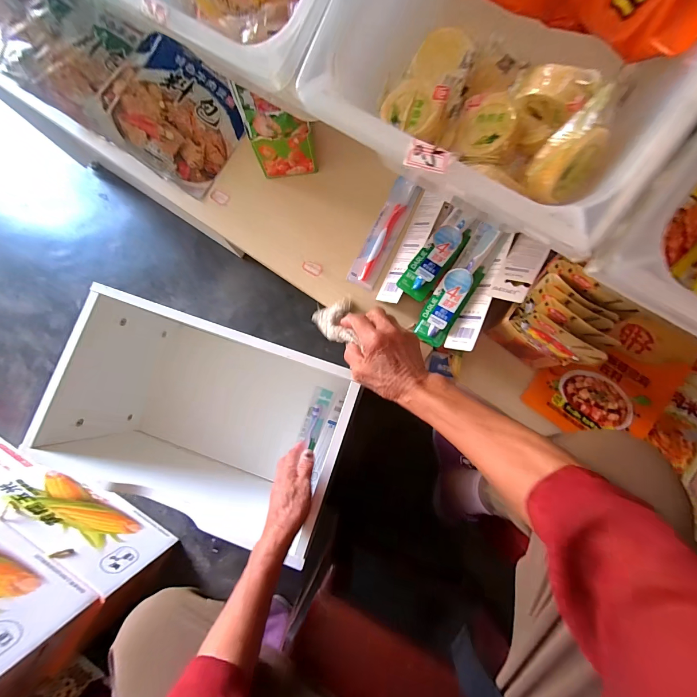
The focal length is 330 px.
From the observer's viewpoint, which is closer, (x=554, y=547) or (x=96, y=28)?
(x=554, y=547)

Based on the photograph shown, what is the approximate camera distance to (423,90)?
23.5 centimetres

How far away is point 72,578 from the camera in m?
0.53

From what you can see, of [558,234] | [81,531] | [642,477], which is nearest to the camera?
[558,234]

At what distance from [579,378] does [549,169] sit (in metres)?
0.34

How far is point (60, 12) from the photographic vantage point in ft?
1.68

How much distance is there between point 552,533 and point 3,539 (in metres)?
0.76

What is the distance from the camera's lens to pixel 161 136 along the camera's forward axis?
0.47 m

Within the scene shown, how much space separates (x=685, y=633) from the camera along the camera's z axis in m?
0.17

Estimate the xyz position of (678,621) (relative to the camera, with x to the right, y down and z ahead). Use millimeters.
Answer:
(174, 144, 173)

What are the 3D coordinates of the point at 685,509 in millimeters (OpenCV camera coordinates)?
(282, 135, 275)

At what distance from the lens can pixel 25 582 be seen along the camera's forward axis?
48.2cm

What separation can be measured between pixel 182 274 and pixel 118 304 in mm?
274

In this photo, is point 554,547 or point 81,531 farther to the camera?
point 81,531

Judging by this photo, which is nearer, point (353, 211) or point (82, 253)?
point (353, 211)

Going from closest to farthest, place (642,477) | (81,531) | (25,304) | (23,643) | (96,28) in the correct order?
(642,477)
(23,643)
(96,28)
(81,531)
(25,304)

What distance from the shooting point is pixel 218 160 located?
0.50 m

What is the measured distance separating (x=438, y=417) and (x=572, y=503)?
12.0cm

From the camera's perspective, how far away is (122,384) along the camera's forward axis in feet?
2.08

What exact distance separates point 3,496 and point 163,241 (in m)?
0.61

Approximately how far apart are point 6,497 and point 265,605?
0.57 metres

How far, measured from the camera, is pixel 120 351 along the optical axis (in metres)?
0.61

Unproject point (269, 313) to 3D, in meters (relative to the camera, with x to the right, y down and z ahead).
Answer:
(-0.189, -0.083, 0.787)
